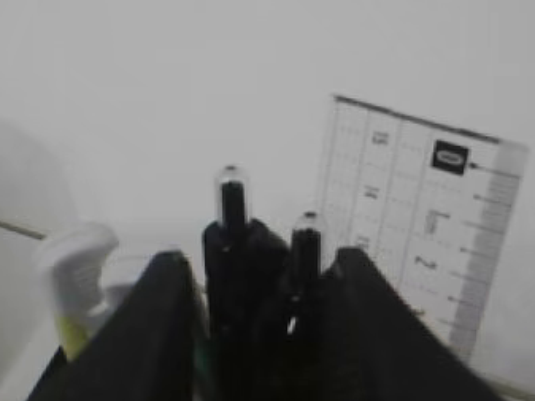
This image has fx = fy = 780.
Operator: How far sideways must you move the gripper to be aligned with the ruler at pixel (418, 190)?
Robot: 2.5cm to the right
